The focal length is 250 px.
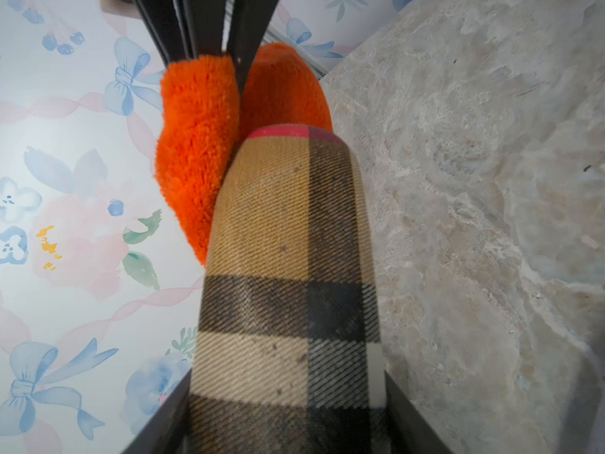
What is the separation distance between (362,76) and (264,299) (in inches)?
21.16

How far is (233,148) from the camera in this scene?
0.311 feet

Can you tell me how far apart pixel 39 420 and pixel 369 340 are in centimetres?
64.3

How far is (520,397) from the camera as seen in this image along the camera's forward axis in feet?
0.653

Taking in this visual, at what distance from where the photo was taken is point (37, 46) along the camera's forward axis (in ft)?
1.401

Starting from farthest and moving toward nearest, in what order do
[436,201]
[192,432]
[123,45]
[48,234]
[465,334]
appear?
1. [123,45]
2. [48,234]
3. [436,201]
4. [465,334]
5. [192,432]

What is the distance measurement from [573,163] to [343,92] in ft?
1.361

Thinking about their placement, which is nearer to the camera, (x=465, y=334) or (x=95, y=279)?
(x=465, y=334)

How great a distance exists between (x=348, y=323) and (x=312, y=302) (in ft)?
0.040

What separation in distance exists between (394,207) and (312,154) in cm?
28.5

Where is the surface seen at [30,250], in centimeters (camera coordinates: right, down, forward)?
(-47.3, 3.8, 41.1)

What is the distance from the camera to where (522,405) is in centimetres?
19.7

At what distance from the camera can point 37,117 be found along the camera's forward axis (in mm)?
424

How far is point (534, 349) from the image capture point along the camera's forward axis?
20.1cm

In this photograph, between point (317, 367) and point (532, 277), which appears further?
point (532, 277)

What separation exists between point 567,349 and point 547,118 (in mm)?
180

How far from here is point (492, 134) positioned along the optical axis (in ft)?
0.903

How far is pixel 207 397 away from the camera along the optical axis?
2.73 inches

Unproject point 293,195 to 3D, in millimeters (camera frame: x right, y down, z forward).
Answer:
(-3, -10, 84)

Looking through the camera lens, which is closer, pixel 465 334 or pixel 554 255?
pixel 554 255

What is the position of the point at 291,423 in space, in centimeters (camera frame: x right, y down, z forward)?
(-0.3, 4.8, 6.5)

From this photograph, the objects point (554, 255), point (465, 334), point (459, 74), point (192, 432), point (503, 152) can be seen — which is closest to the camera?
point (192, 432)

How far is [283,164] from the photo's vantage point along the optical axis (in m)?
0.088
